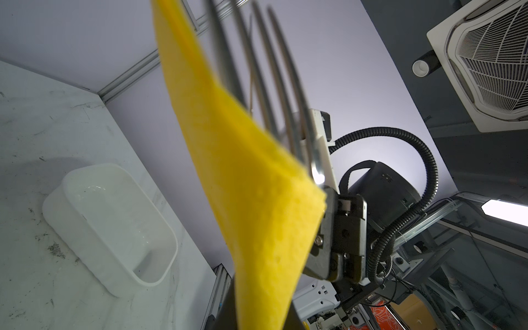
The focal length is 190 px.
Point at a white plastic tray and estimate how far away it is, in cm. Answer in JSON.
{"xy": [99, 211], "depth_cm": 39.4}
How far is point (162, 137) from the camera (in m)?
0.695
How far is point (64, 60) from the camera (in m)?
0.491
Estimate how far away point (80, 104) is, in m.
0.519
